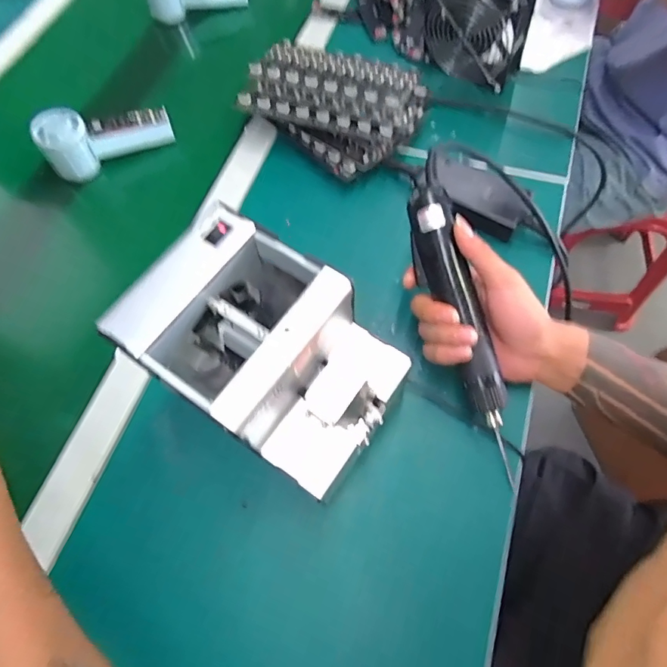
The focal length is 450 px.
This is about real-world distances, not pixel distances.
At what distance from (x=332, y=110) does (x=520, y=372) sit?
0.350 m

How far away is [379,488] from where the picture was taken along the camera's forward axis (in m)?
0.436

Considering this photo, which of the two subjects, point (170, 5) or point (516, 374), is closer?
point (516, 374)

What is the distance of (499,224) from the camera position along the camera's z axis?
459 millimetres

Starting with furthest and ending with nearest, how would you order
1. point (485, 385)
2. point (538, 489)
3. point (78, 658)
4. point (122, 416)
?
point (538, 489) > point (122, 416) > point (485, 385) > point (78, 658)

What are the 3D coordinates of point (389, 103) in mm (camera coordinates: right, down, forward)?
(62, -256, 496)

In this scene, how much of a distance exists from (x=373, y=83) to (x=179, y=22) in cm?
37.1

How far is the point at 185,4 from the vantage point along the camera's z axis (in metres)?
0.672

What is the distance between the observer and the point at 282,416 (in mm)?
326

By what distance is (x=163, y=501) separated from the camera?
1.332 feet

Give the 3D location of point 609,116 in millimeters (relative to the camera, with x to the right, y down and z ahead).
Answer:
(453, -357, 732)

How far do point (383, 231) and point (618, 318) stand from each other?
914 millimetres

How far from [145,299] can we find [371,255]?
11.98 inches

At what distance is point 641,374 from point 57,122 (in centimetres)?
64.9

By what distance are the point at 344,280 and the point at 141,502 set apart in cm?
27.8

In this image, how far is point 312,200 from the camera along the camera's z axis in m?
0.538

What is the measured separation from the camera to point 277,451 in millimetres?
318

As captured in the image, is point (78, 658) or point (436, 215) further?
point (436, 215)

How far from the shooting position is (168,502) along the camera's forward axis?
40.7cm

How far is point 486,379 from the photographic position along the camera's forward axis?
36.5 centimetres

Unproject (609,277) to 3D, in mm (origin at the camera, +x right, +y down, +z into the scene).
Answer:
(831, -169, 1339)

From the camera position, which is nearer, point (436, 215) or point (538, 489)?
point (436, 215)

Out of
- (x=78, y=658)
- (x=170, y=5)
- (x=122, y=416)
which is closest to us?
(x=78, y=658)
